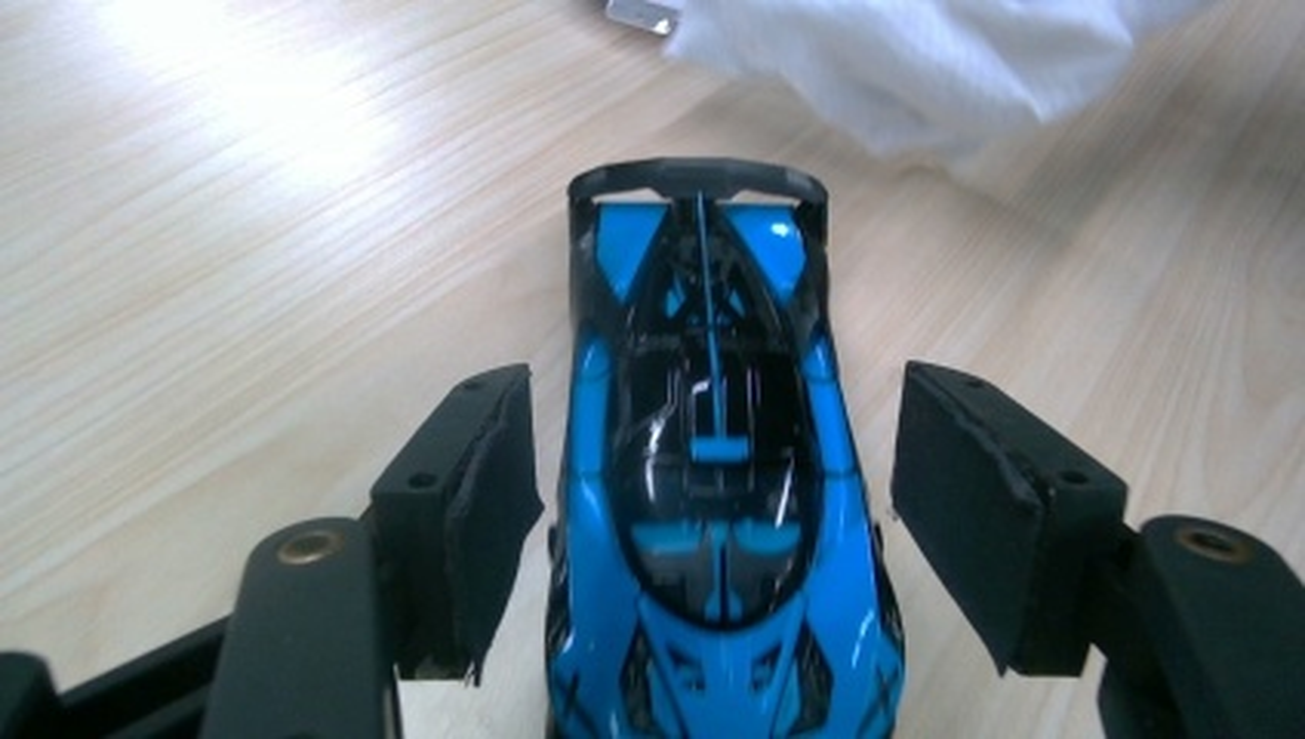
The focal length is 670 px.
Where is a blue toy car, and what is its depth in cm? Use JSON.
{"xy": [721, 635], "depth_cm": 12.5}
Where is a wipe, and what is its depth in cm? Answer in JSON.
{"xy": [937, 75], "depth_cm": 18.2}
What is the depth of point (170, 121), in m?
0.233
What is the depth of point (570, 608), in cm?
12.4
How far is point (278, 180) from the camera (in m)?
0.219
